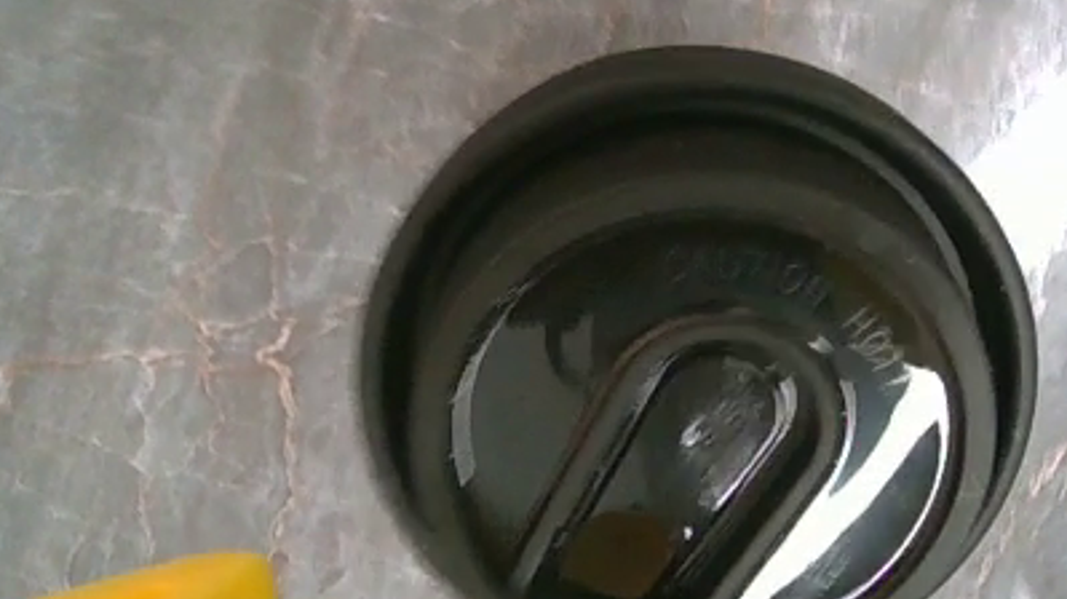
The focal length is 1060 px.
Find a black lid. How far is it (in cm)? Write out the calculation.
Pixel: (699, 370)
Opposite edges: (467, 141), (923, 597)
Size in the image = sqrt((923 - 467)**2 + (597 - 141)**2) = 645 px
True size ~ 8.3 cm
Distance from the camera = focal length * true size / size in the image = 1060 * 8.3 / 645 = 13.6 cm
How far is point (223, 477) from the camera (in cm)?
26.2
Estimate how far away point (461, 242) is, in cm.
12.8
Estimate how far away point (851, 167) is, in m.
0.126
